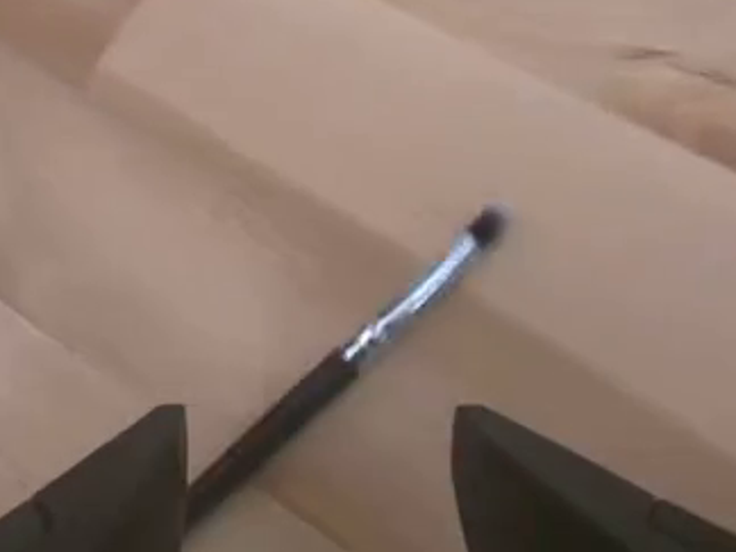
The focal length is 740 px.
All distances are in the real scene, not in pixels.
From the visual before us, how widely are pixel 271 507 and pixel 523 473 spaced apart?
0.059 m

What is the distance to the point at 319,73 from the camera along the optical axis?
14.8 cm

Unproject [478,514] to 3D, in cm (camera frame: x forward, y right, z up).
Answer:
(9.8, 1.4, -3.1)

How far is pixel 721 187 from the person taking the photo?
0.139 meters

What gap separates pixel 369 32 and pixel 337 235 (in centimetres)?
4.1

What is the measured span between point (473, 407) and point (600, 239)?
4.6 centimetres

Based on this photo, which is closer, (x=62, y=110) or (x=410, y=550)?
(x=410, y=550)

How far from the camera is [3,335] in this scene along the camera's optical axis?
0.139 metres

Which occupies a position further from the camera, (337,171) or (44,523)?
(337,171)

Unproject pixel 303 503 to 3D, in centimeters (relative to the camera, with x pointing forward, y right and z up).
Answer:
(13.0, -1.2, -4.1)

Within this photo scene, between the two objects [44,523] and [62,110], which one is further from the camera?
[62,110]

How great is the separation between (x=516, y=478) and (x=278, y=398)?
2.26 inches

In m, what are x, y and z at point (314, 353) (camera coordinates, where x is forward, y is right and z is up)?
(0.136, -0.010, -0.014)

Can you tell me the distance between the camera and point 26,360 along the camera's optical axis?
0.138 metres

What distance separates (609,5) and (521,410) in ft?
0.253

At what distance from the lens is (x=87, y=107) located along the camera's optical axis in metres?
0.149

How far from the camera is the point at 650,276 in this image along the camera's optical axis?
13.6cm

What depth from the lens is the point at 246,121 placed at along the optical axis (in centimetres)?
14.6

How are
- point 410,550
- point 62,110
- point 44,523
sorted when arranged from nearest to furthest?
point 44,523, point 410,550, point 62,110

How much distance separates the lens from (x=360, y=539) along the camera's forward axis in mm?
129

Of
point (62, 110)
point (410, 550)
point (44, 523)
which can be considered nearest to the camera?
point (44, 523)

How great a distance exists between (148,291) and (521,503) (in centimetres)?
8.3

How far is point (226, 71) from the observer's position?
0.149 m
